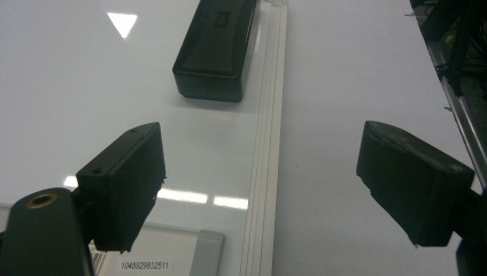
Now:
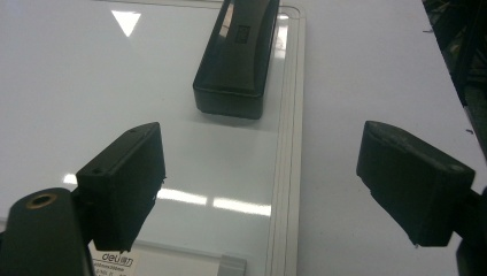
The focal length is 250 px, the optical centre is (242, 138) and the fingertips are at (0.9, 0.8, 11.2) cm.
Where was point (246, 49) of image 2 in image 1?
[225, 34]
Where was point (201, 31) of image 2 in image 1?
[183, 23]
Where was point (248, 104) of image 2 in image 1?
[228, 86]
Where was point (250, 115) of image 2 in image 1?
[231, 98]
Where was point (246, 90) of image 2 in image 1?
[225, 72]
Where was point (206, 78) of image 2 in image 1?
[185, 62]
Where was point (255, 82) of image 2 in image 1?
[233, 64]
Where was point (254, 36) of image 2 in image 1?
[233, 21]
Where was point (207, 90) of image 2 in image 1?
[186, 73]
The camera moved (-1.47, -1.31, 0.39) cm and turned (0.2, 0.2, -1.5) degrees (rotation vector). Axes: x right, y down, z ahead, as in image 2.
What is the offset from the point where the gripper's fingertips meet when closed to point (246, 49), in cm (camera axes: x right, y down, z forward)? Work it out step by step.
In image 1: (225, 34)
Lens distortion: small
Without the rotation = (225, 34) rotated by (-0.2, -0.2, 1.5) degrees = (227, 35)
Shift in x = 227 - 246 = -19 px
Pixels from centre = 227 - 242 = -15 px
Depth = (focal length * move right - pixels from centre * move ahead) / shift = (250 * (-1.47) - (-15) * 0.39) / (-19) = (-367.5 - (-5.85)) / (-19) = -361.65 / (-19) = 19.0 cm
Right of the camera = (x - centre x) * depth / focal length = (246 - 242) * 19.0 / 250 = 0.3 cm
Down from the camera = (y - centre y) * depth / focal length = (49 - 138) * 19.0 / 250 = -6.8 cm
Offset = (right, down, depth) - fingertips = (0.3, -6.8, 19.0) - (0.9, 0.8, 11.2) = (-0.6, -7.6, 7.8) cm
If I closed now, would that point be between the fingertips? no
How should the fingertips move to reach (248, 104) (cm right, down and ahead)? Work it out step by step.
In image 1: (228, 86)
Lens distortion: small
Without the rotation = (228, 86) rotated by (-0.2, -0.2, 1.5) degrees = (228, 87)
Shift in x = 228 - 248 = -20 px
Pixels from centre = 228 - 242 = -14 px
Depth = (focal length * move right - pixels from centre * move ahead) / shift = (250 * (-1.47) - (-14) * 0.39) / (-20) = (-367.5 - (-5.46)) / (-20) = -362.04 / (-20) = 18.1 cm
Right of the camera = (x - centre x) * depth / focal length = (248 - 242) * 18.1 / 250 = 0.4 cm
Down from the camera = (y - centre y) * depth / focal length = (104 - 138) * 18.1 / 250 = -2.5 cm
Offset = (right, down, depth) - fingertips = (0.4, -2.5, 18.1) - (0.9, 0.8, 11.2) = (-0.5, -3.3, 6.9) cm
If I closed now, would that point be between the fingertips? no
